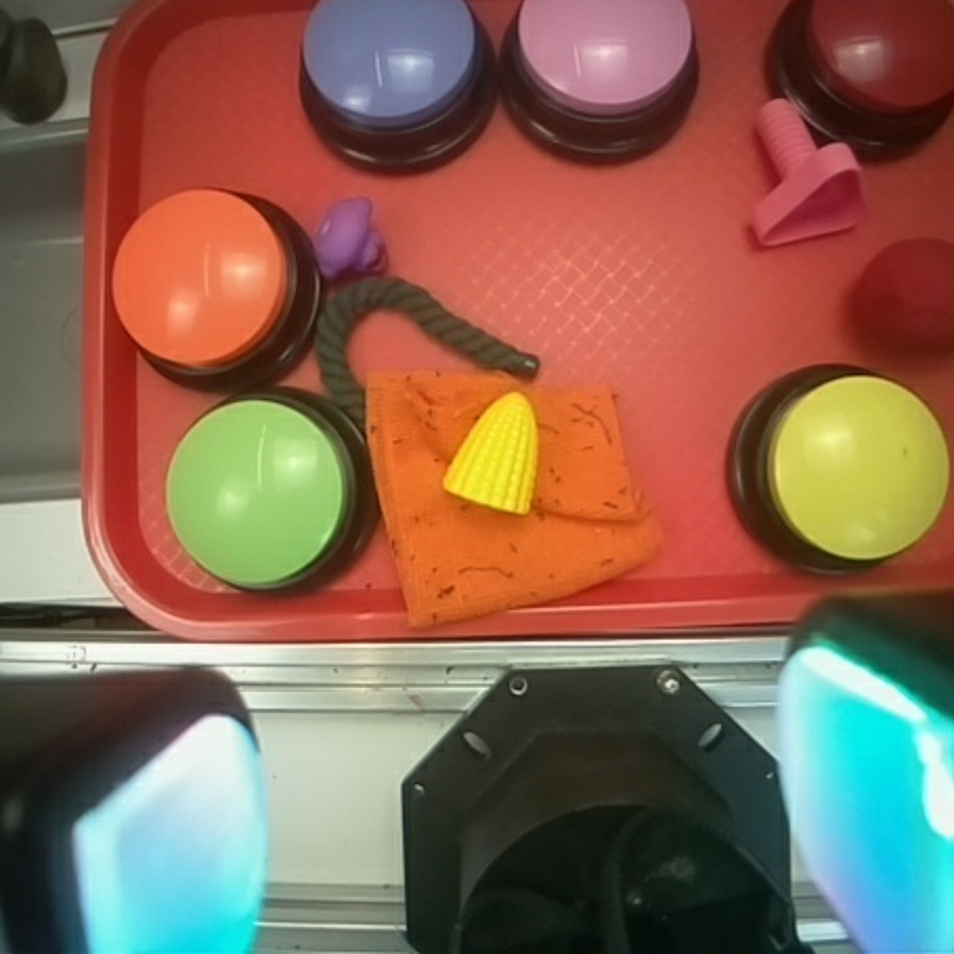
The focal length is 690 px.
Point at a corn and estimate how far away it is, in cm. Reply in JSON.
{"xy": [495, 460], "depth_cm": 24.7}
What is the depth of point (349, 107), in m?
0.27
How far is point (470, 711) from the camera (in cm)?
26.9
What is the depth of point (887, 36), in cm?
27.1
